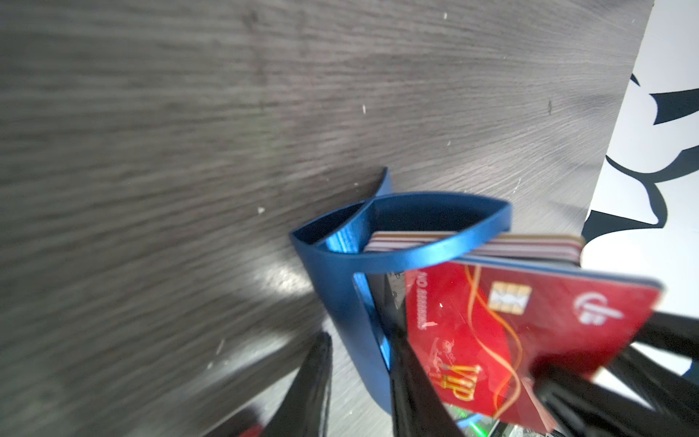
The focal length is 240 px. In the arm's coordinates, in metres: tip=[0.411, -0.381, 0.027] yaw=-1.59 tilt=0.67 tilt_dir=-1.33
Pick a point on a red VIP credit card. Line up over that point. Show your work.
Red VIP credit card: pixel (496, 321)
Spot straight below the gripper: (352, 352)
Offset right in the image ≈ 0.026 m
Offset up in the image ≈ 0.025 m
Image right, in the arm's axes = (cos(yaw), sin(yaw)) = (cos(-1.59), sin(-1.59)) = (-0.019, -1.000)
Image up, in the arm's axes = (-sin(yaw), cos(yaw)) = (1.000, -0.019)
Move = offset right × image right + offset up × image up = 0.026 × (-0.019, -1.000) + 0.025 × (1.000, -0.019) = (0.025, -0.026) m
Target = tip + move = (0.411, -0.381) + (0.025, -0.026) = (0.436, -0.407) m
Distance to move = √(0.025² + (-0.026)²) = 0.036 m
Already lined up (within 0.02 m)? 0.036 ≥ 0.02, so no
